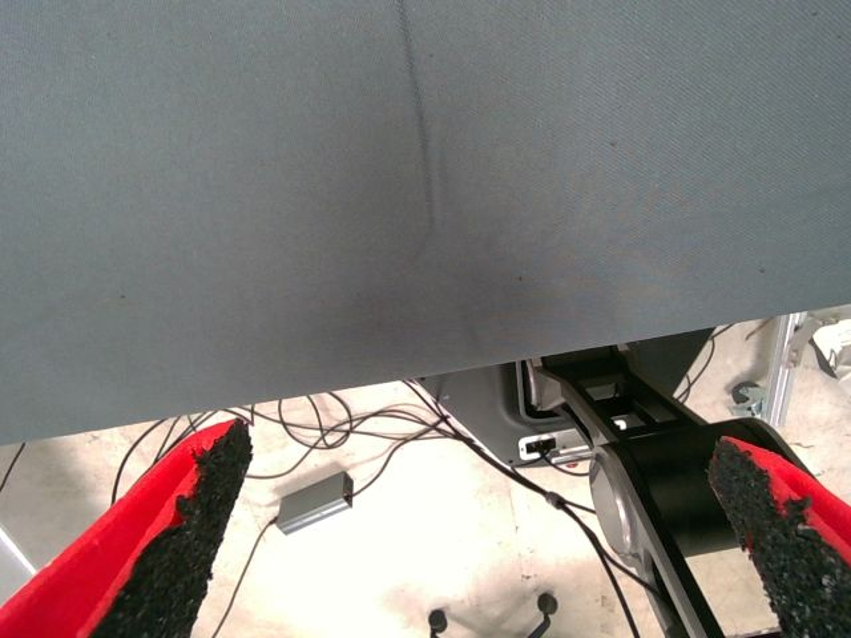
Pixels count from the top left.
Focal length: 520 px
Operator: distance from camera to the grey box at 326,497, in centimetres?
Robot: 138.7 cm
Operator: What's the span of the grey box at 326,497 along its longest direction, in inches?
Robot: 8.8 in
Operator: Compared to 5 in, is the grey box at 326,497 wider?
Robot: Nope
